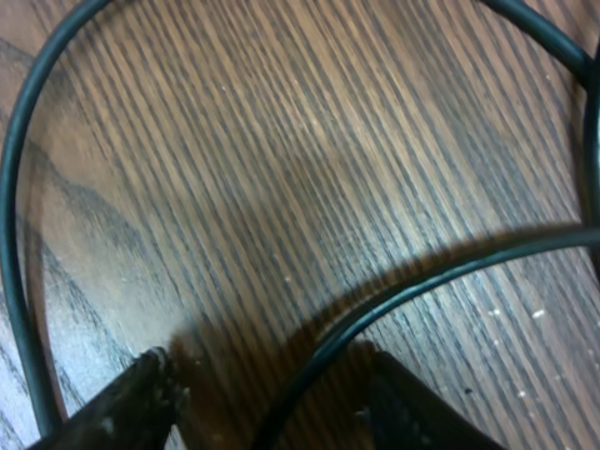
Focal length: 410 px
The camera is separated from the spot at (x=581, y=280) by 10.2 centimeters.
The vector from the spot at (x=581, y=280) to the spot at (x=128, y=256) has a length of 11.2 centimeters.
The camera is separated from the spot at (x=143, y=264) by 9.9 centimeters.
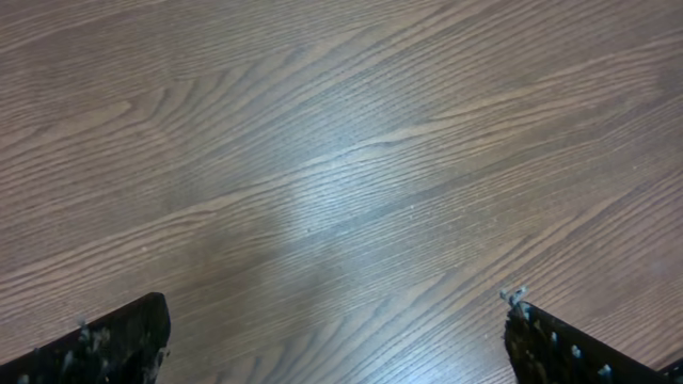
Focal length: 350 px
The camera is separated from the spot at (x=160, y=302) by 9.3 centimeters.
The vector from the spot at (x=297, y=138) to the spot at (x=160, y=302) has a length of 28.5 centimeters.
The camera is separated from the spot at (x=194, y=233) by 34.3 centimeters.
